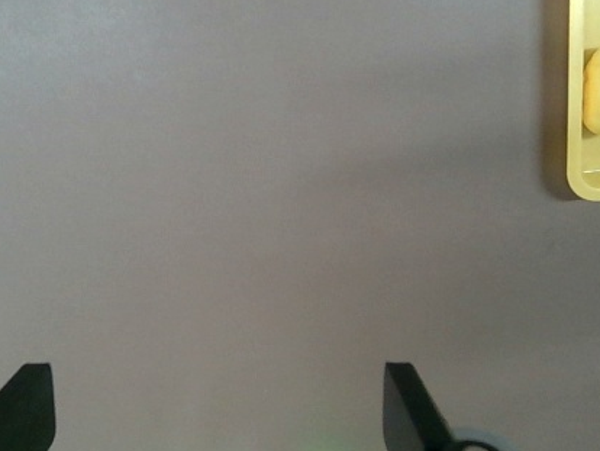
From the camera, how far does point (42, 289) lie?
62.0 cm

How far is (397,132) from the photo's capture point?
0.598 metres

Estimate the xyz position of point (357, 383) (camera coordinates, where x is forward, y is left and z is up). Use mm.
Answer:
(682, -66, -185)

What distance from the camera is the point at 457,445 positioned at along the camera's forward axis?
0.116 m

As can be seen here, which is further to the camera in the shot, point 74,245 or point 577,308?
point 577,308

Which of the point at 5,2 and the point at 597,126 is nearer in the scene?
the point at 5,2

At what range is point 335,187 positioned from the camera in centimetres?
61.0

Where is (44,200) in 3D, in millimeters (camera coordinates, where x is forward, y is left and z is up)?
(590, 279, 27)

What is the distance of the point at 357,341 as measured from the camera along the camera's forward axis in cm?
66.6

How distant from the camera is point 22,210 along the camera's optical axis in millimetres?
591

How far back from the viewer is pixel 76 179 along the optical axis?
1.922ft

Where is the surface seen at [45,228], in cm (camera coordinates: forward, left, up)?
(59.9, 28.1, -0.3)

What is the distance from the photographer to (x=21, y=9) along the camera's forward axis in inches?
20.86

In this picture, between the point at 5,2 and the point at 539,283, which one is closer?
the point at 5,2

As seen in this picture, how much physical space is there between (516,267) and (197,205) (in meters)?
0.362

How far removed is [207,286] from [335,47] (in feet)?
0.965

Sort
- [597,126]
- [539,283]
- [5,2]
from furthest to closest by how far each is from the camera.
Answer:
[539,283] → [597,126] → [5,2]

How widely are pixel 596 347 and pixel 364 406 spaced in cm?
27.8

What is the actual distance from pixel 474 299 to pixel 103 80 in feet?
1.554

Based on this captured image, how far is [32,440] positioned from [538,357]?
656mm

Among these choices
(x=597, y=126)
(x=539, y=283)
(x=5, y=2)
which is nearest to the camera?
(x=5, y=2)

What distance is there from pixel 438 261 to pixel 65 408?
470 millimetres

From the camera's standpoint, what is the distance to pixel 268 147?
0.592m
